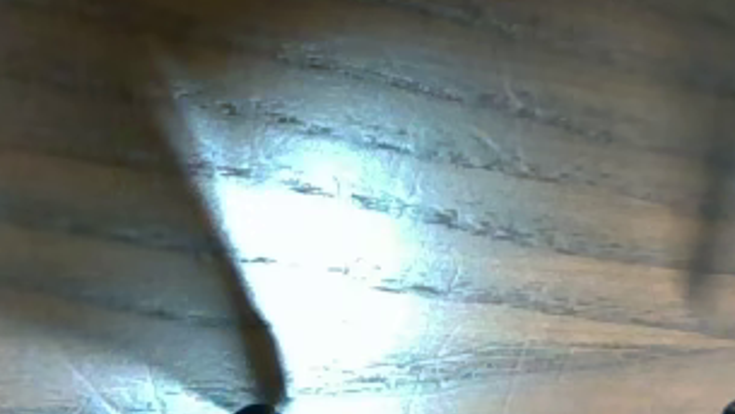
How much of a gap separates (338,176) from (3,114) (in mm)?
30

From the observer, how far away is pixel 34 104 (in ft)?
0.244

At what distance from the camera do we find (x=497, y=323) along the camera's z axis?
0.323 feet

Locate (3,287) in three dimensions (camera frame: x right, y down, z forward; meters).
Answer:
(-0.036, 0.008, 0.086)

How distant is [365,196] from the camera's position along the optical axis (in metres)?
0.084

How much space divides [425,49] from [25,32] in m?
0.034

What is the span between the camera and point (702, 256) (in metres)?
0.096

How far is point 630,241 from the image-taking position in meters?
0.093

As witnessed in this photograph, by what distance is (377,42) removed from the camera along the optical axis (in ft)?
0.241

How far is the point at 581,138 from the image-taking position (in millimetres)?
82

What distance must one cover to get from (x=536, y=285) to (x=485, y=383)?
0.018 meters

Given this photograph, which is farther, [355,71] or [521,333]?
[521,333]

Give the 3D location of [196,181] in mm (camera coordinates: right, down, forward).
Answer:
(-16, -3, 81)

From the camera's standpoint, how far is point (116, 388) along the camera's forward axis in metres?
0.097

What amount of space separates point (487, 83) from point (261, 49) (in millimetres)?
22

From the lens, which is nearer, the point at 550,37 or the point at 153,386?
the point at 550,37

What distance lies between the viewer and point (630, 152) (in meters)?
0.084

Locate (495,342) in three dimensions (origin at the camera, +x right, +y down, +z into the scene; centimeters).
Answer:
(1.7, 1.7, 10.1)

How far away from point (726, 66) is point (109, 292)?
70mm

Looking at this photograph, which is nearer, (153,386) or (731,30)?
(731,30)
